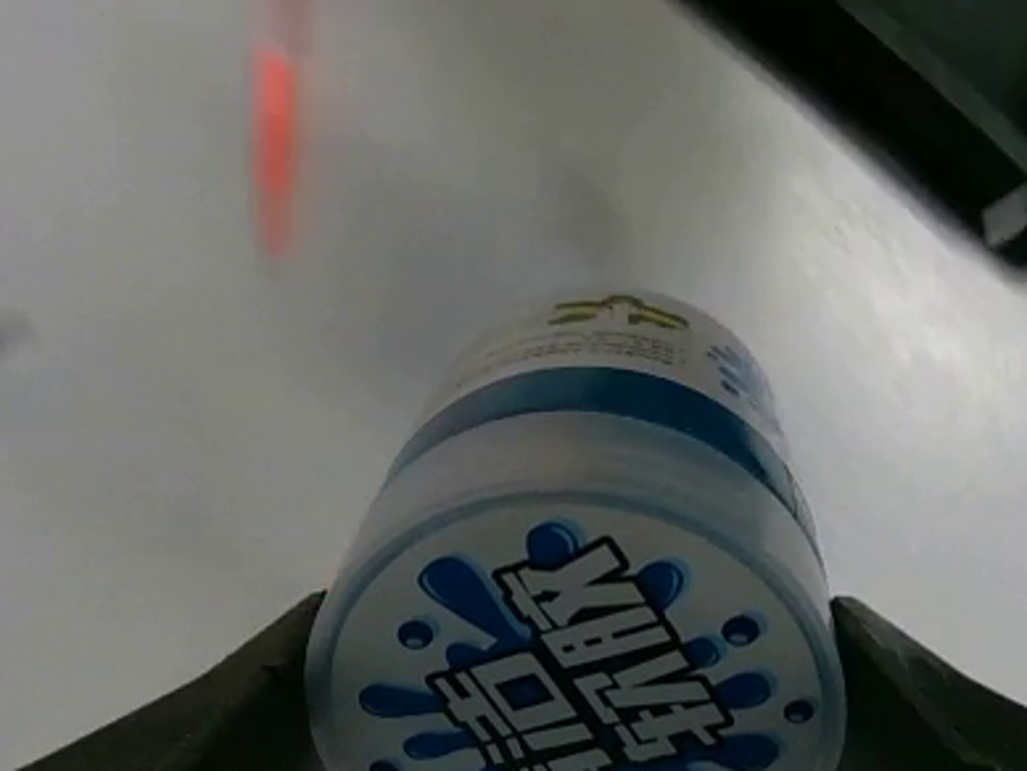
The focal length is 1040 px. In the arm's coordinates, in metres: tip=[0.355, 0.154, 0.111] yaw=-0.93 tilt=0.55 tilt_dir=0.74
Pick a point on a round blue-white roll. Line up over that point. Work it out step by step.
Round blue-white roll: pixel (582, 637)
Spot straight below the gripper: (580, 615)
Offset right in the picture ≈ 0.004 m
Offset up in the picture ≈ 0.015 m (measured parallel to the ground, though from here the point appears below the landing spot)
Picture right, in the arm's axes = (cos(yaw), sin(yaw)) = (cos(-0.93), sin(-0.93)) = (0.598, -0.802)
Picture up, in the arm's axes = (-sin(yaw), cos(yaw)) = (0.802, 0.598)
Move = offset right × picture right + offset up × picture up = 0.004 × (0.598, -0.802) + 0.015 × (0.802, 0.598) = (0.014, 0.006) m
New position = tip + move = (0.355, 0.154) + (0.014, 0.006) = (0.369, 0.160) m
Distance to move = √(0.014² + 0.006²) = 0.015 m
Lined up before the move (within 0.02 m)? 0.015 < 0.02, so yes
